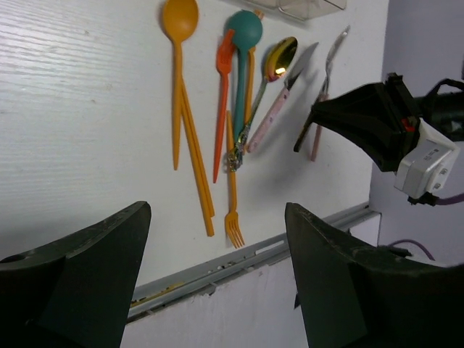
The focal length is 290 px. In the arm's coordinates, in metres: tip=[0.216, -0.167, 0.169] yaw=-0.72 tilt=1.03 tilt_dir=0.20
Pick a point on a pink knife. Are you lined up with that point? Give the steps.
Pink knife: pixel (303, 61)
Where the gripper would land if it went straight down: (100, 178)
Gap right in the image ≈ 0.310 m
Gap up in the image ≈ 0.155 m
Image right, in the arm's axes = (cos(yaw), sin(yaw)) = (cos(-0.72), sin(-0.72)) = (0.752, -0.659)
Image up, in the arm's axes = (-sin(yaw), cos(yaw)) = (0.659, 0.752)
Move = gap right × image right + gap up × image up = 0.310 × (0.752, -0.659) + 0.155 × (0.659, 0.752) = (0.335, -0.088) m
Target = tip + move = (0.216, -0.167) + (0.335, -0.088) = (0.551, -0.255) m
Distance to move = √(0.335² + (-0.088)²) = 0.346 m
Lined up (within 0.02 m)? 0.346 ≥ 0.02, so no
